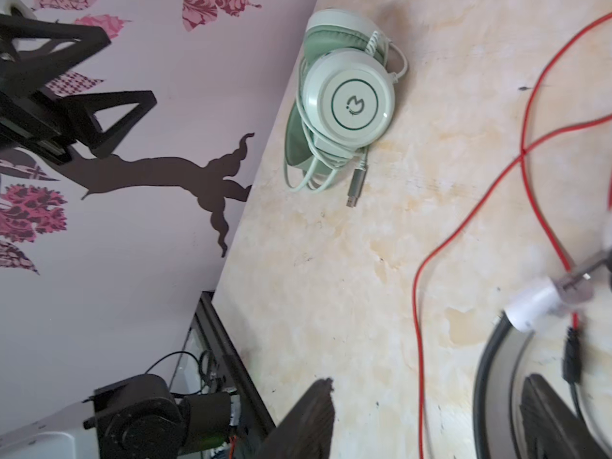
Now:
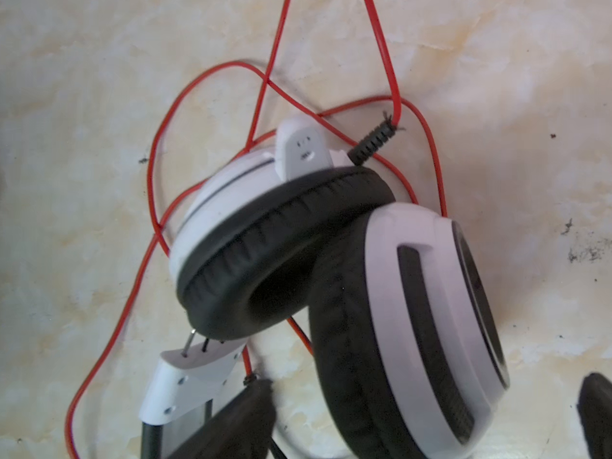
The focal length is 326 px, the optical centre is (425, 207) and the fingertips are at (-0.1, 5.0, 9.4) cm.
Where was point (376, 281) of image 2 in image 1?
out of view
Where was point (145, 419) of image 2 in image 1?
[512, 320]
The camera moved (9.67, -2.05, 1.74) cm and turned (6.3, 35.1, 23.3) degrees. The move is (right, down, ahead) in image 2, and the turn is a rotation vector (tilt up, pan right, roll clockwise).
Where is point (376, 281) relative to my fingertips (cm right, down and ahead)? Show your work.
In image 1: out of view, so can't triangulate
Estimated depth ≈ 10.5 cm
Right of the camera ≈ -1.6 cm
Down from the camera ≈ 2.2 cm
Offset = (right, down, depth) − fingertips = (-1.6, 2.2, 10.5) − (-0.1, 5.0, 9.4) = (-1.5, -2.8, 1.1) cm
Is that point where the fingertips would close? no
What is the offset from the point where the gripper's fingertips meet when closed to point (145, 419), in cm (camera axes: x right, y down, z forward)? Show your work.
In image 1: (512, 320)
Lens distortion: small
Corrected for the turn = (512, 320) rotated by (-6.3, -35.1, -23.3) degrees = (359, 356)
Disparity in x = 359 − 145 = 214 px
Pixels from centre = 359 − 425 = -66 px
Depth = (focal length × move right − pixels from centre × move ahead) ÷ disparity = (326 × 9.67 − (-66) × 1.74) ÷ 214 = (3152.42 − (-114.84)) ÷ 214 = 3267.26 ÷ 214 = 15.3 cm
Right of the camera ≈ -13.1 cm
Down from the camera ≈ 9.4 cm
Offset = (right, down, depth) − fingertips = (-13.1, 9.4, 15.3) − (-0.1, 5.0, 9.4) = (-13.0, 4.4, 5.9) cm
Is that point where the fingertips would close? no
